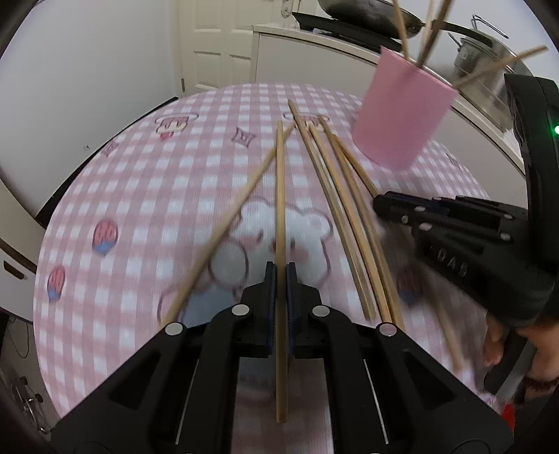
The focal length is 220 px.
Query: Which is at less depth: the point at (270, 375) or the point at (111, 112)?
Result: The point at (270, 375).
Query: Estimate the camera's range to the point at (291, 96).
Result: 262 millimetres.
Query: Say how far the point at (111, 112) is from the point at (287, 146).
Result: 1445 millimetres.
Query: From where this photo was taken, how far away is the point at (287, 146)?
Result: 197 millimetres.
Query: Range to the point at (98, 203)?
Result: 136 millimetres.
